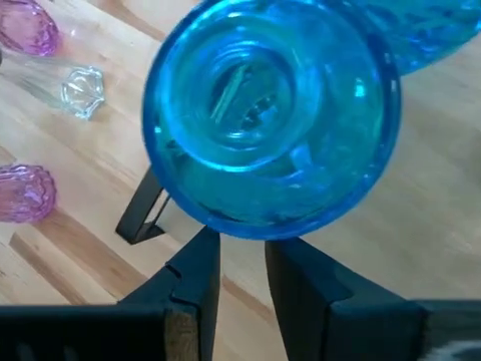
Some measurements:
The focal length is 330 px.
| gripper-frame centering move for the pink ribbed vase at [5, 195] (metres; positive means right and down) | (-0.232, 0.079) |
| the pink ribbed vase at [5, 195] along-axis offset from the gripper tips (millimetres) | 217 |
